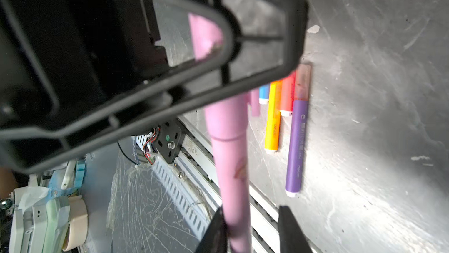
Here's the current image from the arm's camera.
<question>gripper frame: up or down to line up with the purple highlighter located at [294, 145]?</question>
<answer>Move the gripper down.</answer>
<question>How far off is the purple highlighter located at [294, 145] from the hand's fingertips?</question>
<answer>12.6 centimeters, roughly.</answer>
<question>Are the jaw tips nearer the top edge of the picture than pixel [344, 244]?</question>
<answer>Yes.</answer>
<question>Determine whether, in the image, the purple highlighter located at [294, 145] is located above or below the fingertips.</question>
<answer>In the image, the purple highlighter located at [294, 145] is above the fingertips.</answer>
